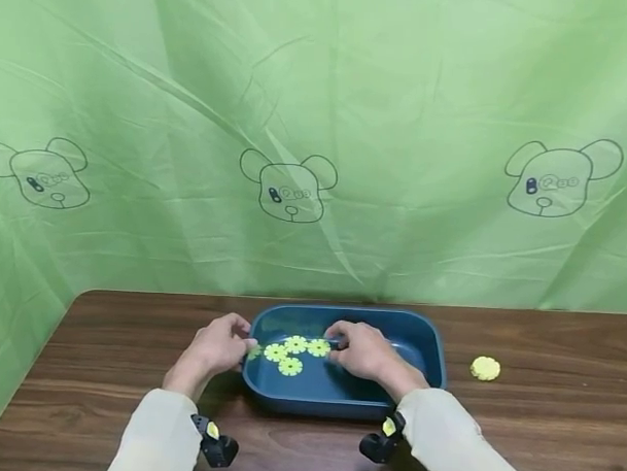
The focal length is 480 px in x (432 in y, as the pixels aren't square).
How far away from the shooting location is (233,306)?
2.590 ft

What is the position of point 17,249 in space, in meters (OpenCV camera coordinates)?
(-0.411, 0.021, 0.642)

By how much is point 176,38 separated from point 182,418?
41.3 centimetres

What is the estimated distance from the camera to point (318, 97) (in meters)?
0.519

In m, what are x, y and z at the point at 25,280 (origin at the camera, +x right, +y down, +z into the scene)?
(-0.413, 0.070, 0.658)

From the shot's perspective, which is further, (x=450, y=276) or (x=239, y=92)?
(x=450, y=276)

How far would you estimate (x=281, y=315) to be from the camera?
72.4 cm

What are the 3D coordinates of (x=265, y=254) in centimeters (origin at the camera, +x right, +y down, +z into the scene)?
(-7.0, 3.2, 69.1)

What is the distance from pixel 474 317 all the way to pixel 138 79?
0.575 m

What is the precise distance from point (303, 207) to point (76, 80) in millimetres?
303

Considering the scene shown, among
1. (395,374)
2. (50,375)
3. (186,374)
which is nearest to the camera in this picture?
(186,374)

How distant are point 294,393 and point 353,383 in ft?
0.262

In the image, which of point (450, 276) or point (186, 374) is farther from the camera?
point (450, 276)

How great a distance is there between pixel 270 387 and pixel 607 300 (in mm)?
507

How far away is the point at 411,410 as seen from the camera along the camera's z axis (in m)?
0.461

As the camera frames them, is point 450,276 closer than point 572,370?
No

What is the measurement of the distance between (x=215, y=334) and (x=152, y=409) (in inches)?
5.49

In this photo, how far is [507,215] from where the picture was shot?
2.067 ft

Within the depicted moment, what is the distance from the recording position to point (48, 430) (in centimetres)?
55.2

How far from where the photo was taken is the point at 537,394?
0.598 m

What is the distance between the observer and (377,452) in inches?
18.25

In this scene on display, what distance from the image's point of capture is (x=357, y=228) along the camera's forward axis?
0.630 meters

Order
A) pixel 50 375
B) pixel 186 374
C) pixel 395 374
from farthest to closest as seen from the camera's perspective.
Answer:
1. pixel 50 375
2. pixel 395 374
3. pixel 186 374
